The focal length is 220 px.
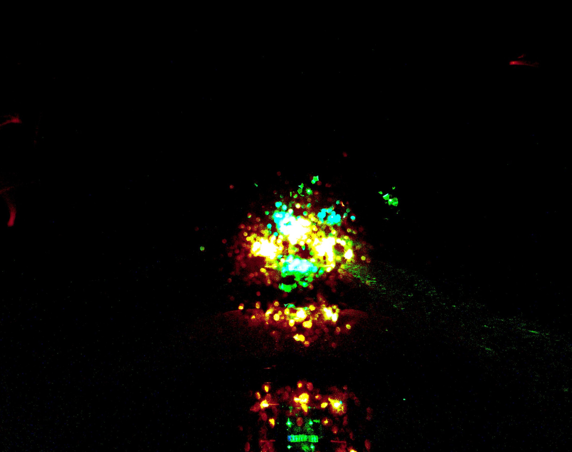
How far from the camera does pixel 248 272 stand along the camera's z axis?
24.1ft

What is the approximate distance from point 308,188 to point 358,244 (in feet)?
127

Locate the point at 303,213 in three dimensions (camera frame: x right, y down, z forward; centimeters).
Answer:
(408, -286, 4919)

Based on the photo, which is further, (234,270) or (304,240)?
(234,270)

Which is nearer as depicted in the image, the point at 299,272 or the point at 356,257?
the point at 299,272

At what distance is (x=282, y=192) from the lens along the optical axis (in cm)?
5063

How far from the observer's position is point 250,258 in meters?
10.8

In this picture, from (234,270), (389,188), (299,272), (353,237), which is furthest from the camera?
(389,188)

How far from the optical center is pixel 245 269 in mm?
7917

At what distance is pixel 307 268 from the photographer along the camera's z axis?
4743 mm

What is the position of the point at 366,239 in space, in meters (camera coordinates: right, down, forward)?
(3.87, 0.65, 10.40)

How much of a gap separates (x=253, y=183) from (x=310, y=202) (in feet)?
109

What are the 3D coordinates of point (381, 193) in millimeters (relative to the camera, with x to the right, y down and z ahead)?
(6738, -2275, 15145)

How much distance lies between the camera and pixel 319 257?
4.80 meters

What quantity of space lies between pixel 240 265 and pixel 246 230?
4137cm

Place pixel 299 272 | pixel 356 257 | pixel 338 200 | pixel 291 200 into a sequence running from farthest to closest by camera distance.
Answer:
pixel 291 200
pixel 338 200
pixel 356 257
pixel 299 272

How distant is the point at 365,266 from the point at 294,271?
3.49 m

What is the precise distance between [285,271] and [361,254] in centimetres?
602

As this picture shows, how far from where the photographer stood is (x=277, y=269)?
487cm

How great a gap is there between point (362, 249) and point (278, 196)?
4088 cm

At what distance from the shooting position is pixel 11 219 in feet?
33.9

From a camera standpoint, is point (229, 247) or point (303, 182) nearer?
point (229, 247)

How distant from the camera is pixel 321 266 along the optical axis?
4792 mm
